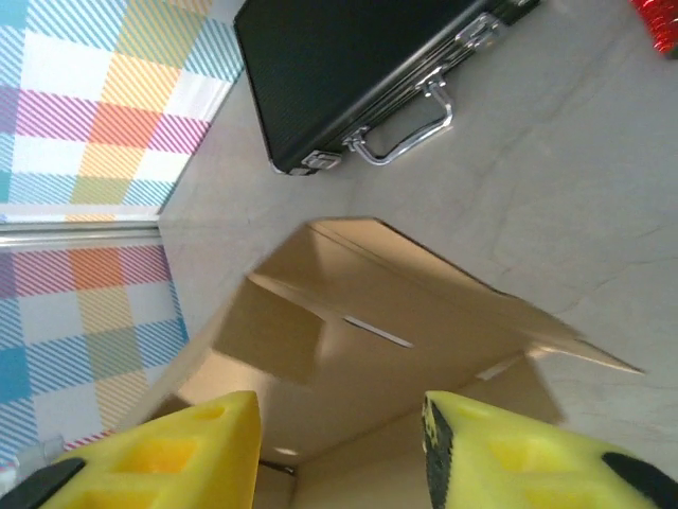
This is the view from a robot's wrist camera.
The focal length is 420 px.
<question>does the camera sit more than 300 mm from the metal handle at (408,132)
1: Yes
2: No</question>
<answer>1</answer>
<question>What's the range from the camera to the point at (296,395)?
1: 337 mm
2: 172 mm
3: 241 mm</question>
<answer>3</answer>
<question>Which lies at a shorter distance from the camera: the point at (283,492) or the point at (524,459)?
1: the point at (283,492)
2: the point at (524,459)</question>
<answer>2</answer>
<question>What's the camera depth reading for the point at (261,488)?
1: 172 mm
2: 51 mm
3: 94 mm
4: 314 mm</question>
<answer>4</answer>
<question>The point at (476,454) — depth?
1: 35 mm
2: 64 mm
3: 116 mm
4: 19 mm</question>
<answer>2</answer>
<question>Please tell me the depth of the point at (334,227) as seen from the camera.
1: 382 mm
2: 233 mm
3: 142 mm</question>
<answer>3</answer>
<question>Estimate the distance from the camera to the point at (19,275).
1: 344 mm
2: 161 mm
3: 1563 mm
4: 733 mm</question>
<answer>4</answer>
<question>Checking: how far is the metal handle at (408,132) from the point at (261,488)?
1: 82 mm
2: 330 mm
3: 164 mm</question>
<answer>2</answer>
